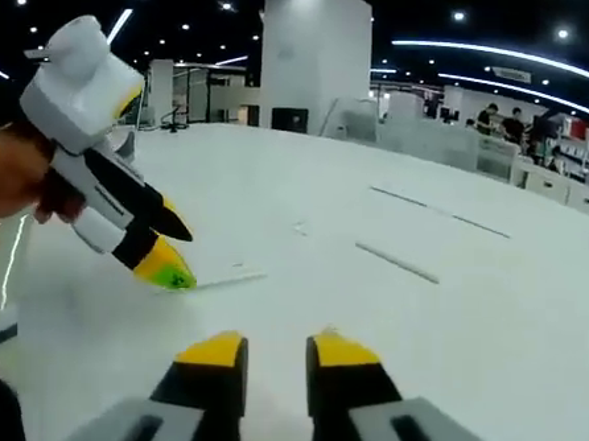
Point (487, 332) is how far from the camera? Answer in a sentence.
Point (487, 332) appears at a camera distance of 19 centimeters.

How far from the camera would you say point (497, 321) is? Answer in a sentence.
From the viewpoint of this photo, point (497, 321) is 20 centimeters away.

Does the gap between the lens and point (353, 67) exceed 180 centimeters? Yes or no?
Yes

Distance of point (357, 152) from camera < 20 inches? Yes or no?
No

